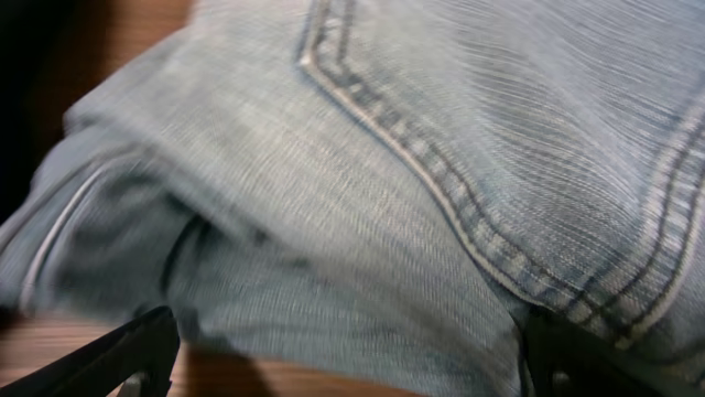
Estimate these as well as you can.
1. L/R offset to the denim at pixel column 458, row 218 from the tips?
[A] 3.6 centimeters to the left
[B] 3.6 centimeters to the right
B
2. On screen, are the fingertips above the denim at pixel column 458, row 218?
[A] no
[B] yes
A
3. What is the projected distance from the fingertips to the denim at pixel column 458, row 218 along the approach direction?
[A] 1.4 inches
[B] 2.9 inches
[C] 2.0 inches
A
